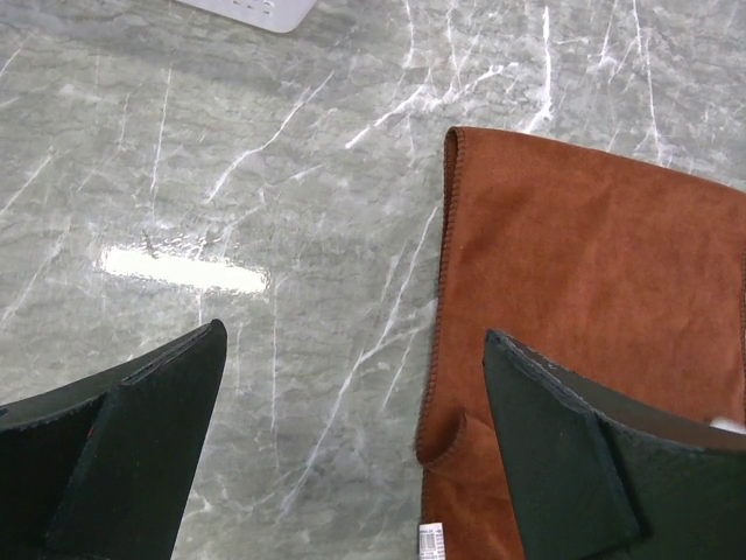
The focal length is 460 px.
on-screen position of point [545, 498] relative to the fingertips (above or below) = below
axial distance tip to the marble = 16.6 cm
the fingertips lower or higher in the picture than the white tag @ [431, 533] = higher
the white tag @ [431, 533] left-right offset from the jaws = right 4.6 cm
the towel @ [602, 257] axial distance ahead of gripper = 16.9 cm
